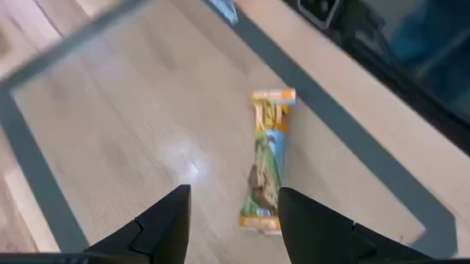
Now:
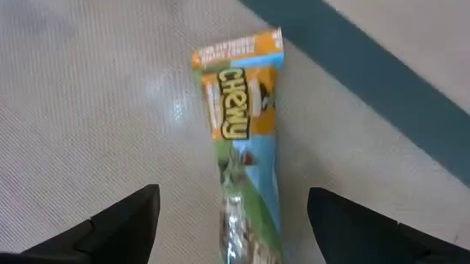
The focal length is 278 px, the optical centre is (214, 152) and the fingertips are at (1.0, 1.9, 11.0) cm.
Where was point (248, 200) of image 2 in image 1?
[268, 158]
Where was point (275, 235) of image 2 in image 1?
[278, 177]
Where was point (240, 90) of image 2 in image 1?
[272, 111]
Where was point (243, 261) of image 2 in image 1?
[260, 187]
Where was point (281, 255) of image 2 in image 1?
[280, 189]
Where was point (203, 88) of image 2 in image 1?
[254, 107]
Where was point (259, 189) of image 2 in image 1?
[274, 154]
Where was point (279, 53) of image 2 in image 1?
[293, 100]
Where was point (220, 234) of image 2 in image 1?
[249, 176]
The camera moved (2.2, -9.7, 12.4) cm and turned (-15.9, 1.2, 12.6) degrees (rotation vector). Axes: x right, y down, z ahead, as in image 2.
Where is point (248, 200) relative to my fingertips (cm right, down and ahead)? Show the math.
Match in image 1: (268, 158)
Lens distortion: small
With the camera's turn undone = (268, 158) rotated by (15.9, -1.2, -12.6) degrees = (255, 68)
Disparity in y = 68 − 200 = -132 px
Pixels from centre = 68 − 152 = -84 px
Depth = (focal length × move down − pixels from centre × move ahead) / disparity = (278 × (-9.7) − (-84) × 12.4) / (-132) = (-2696.6 − (-1041.6)) / (-132) = -1655 / (-132) = 12.5 cm
Right of the camera = (x − centre x) × depth / focal length = (248 − 214) × 12.5 / 278 = 1.5 cm
Down from the camera = (y − centre y) × depth / focal length = (200 − 152) × 12.5 / 278 = 2.2 cm
From the fingertips = (right, down, depth) − fingertips = (1.5, 2.2, 12.5) − (1.0, 1.9, 11.0) = (0.5, 0.3, 1.5) cm
Between the fingers? maybe
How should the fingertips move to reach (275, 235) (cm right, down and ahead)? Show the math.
Match in image 1: (278, 177)
Lens distortion: small
With the camera's turn undone = (278, 177) rotated by (15.9, -1.2, -12.6) degrees = (269, 86)
Disparity in y = 86 − 235 = -149 px
Pixels from centre = 86 − 152 = -66 px
Depth = (focal length × move down − pixels from centre × move ahead) / disparity = (278 × (-9.7) − (-66) × 12.4) / (-149) = (-2696.6 − (-818.4)) / (-149) = -1878.2 / (-149) = 12.6 cm
Right of the camera = (x − centre x) × depth / focal length = (275 − 214) × 12.6 / 278 = 2.8 cm
Down from the camera = (y − centre y) × depth / focal length = (235 − 152) × 12.6 / 278 = 3.8 cm
From the fingertips = (right, down, depth) − fingertips = (2.8, 3.8, 12.6) − (1.0, 1.9, 11.0) = (1.8, 1.9, 1.6) cm
Between the fingers? no
